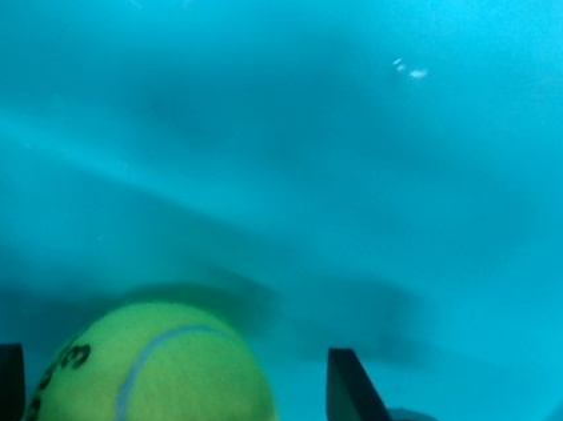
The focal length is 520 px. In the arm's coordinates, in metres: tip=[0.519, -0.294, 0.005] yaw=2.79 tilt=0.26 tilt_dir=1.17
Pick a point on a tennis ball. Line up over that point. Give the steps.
Tennis ball: at (155, 400)
Where the gripper would land: (180, 360)
Error right in the picture ≈ -0.003 m
Error up in the picture ≈ 0.017 m (measured parallel to the ground, though from here the point appears below the landing spot)
Picture right, in the arm's axes = (cos(yaw), sin(yaw)) = (cos(2.79), sin(2.79)) = (-0.939, 0.344)
Picture up, in the arm's axes = (-sin(yaw), cos(yaw)) = (-0.344, -0.939)
Move = error right × picture right + error up × picture up = -0.003 × (-0.939, 0.344) + 0.017 × (-0.344, -0.939) = (-0.003, -0.017) m
New position = tip + move = (0.519, -0.294) + (-0.003, -0.017) = (0.516, -0.311) m
Length of the move = √((-0.003)² + (-0.017)²) = 0.017 m
Lined up already (within 0.02 m)? 0.017 < 0.02, so yes
